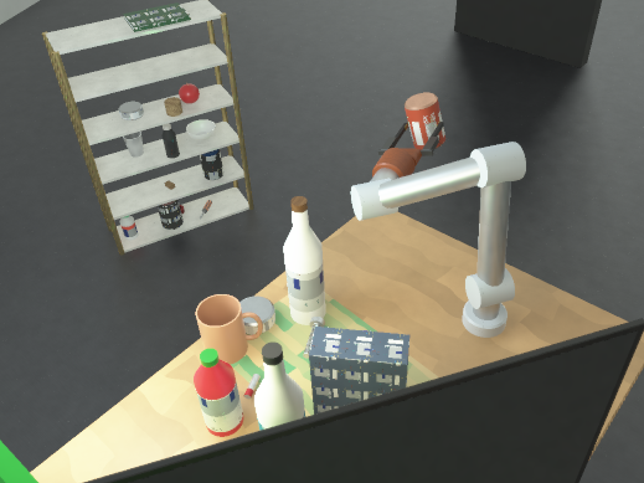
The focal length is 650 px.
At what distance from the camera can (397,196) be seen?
1204 mm

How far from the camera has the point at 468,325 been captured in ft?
4.335

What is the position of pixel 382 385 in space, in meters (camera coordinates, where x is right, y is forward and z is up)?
(0.101, 1.070, -0.239)

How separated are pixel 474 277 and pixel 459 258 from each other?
24.2 cm

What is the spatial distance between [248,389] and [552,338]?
2.038 feet

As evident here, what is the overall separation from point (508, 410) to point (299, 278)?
0.640 m

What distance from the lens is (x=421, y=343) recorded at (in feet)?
4.318

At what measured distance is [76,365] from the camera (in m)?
2.184

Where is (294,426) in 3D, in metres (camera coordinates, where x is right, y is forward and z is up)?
(-0.025, 0.599, -0.171)

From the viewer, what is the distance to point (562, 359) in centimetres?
66.5

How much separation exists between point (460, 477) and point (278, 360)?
0.994ft

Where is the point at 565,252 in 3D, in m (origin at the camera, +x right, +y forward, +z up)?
(0.948, 2.488, -0.044)

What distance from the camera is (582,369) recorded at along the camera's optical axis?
691 mm

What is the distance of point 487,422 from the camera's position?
2.301ft

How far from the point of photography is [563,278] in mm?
2382

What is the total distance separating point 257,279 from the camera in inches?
96.51
